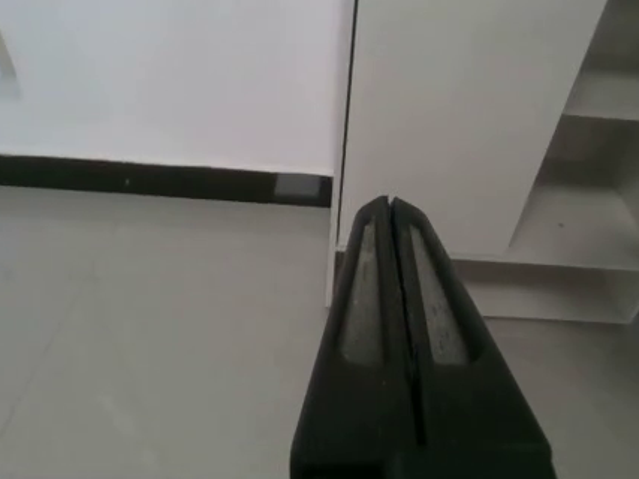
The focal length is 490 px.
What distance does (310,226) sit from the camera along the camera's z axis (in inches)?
39.44

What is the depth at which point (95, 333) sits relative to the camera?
81.8 centimetres

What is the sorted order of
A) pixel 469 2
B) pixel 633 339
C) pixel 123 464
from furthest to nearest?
pixel 633 339, pixel 123 464, pixel 469 2

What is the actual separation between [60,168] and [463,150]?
810mm

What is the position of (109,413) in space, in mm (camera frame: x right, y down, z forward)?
(-305, 255, 723)

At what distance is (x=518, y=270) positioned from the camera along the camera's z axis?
92.0 centimetres

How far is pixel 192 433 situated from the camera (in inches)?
27.71

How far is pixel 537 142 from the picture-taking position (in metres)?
0.623

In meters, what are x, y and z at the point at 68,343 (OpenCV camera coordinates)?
(-0.405, 0.168, 0.804)

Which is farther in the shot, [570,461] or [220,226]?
[220,226]

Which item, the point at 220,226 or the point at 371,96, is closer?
the point at 371,96

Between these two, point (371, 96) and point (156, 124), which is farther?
point (156, 124)

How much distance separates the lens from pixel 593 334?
85.9cm

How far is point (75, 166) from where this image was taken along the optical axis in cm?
101.1

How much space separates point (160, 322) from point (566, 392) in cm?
68.6

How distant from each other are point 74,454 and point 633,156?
1019mm

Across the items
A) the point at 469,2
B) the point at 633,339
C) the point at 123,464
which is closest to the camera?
the point at 469,2

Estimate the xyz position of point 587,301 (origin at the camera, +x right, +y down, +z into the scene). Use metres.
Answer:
(0.507, 0.118, 0.886)

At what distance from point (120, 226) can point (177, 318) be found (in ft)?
0.852

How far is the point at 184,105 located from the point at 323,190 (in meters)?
0.318

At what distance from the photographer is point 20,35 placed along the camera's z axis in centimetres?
85.6

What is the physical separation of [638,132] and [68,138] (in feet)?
3.530

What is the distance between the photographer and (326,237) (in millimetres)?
986
